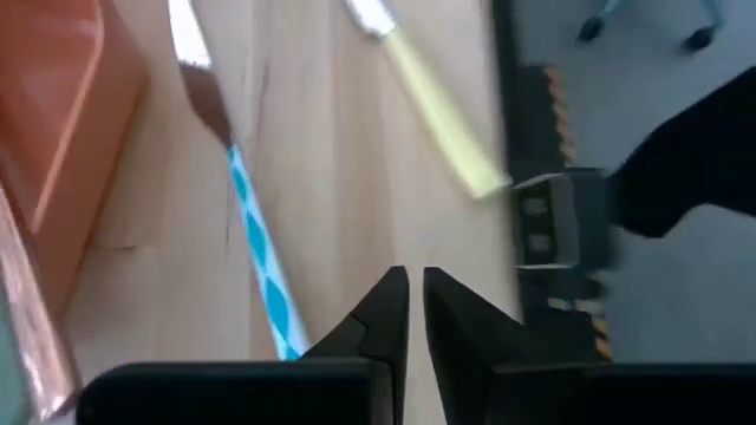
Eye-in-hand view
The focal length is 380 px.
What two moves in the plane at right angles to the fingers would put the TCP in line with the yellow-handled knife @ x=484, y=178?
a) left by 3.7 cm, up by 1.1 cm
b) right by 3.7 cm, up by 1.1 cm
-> b)
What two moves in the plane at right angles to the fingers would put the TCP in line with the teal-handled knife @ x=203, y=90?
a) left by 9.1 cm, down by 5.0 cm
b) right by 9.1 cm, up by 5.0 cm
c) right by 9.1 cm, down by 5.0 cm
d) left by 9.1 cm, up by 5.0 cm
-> d)
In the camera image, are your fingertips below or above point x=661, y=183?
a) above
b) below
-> b)
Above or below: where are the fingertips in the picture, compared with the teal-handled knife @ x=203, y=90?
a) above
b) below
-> b)
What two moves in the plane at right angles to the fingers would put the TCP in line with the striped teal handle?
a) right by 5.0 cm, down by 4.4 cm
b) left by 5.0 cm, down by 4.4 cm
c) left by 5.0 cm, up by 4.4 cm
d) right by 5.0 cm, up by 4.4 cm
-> b)
